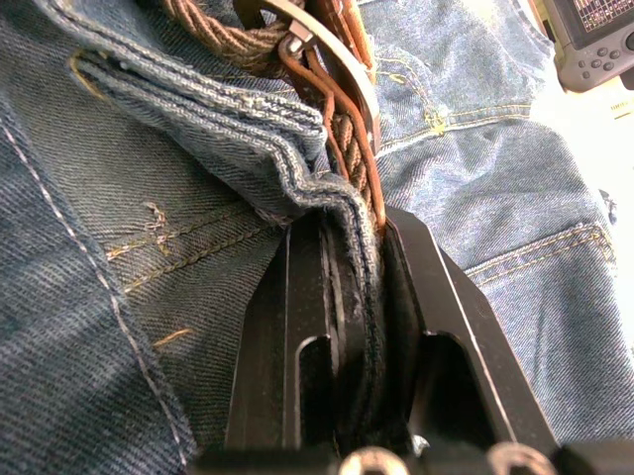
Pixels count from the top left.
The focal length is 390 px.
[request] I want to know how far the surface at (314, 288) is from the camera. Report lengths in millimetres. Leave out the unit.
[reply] 62
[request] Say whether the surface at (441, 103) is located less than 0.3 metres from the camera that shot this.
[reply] yes
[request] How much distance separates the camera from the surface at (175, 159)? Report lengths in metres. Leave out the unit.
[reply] 0.103
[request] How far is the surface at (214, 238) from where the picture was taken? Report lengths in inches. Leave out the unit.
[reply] 3.9
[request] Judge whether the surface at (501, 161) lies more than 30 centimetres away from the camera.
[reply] no
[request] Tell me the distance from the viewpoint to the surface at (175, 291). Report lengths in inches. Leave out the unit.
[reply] 3.5
